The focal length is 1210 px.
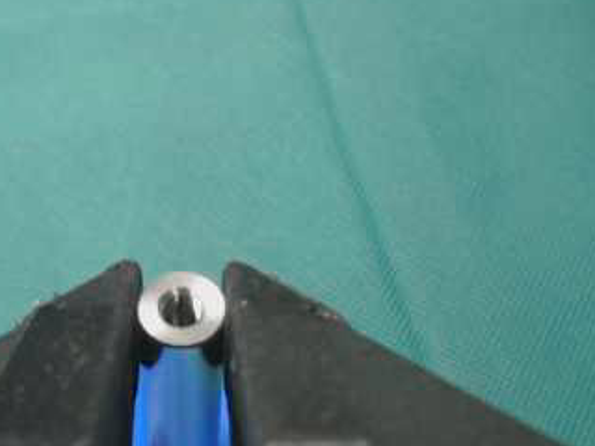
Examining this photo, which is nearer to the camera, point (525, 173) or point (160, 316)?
point (160, 316)

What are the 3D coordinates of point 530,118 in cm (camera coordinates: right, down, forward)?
(5.7, -2.6, 30.5)

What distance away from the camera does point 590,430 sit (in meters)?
0.256

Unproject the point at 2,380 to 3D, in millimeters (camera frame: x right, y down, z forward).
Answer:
(-26, 14, 107)

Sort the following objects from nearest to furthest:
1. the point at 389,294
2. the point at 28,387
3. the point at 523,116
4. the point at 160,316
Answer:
the point at 28,387
the point at 160,316
the point at 389,294
the point at 523,116

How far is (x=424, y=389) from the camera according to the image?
0.360 feet

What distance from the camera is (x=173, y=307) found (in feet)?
0.471

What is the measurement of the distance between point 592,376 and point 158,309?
14.7 cm

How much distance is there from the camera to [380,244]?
28.0cm

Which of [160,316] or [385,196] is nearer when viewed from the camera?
[160,316]

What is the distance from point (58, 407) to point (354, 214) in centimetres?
18.6

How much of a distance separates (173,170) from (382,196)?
0.050 metres

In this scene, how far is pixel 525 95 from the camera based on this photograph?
1.014ft

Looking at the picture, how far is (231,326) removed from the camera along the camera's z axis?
0.134 meters

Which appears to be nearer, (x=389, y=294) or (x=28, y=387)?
(x=28, y=387)

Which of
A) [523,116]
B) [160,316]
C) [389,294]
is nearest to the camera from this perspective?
[160,316]

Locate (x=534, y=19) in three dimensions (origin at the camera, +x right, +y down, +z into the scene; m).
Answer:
(0.061, -0.053, 0.324)

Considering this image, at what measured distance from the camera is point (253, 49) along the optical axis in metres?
0.313

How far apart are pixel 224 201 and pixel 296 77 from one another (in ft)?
0.142

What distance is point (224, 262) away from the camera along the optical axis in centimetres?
27.4

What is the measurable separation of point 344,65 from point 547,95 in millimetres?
51

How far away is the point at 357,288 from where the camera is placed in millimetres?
272

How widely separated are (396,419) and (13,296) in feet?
0.582
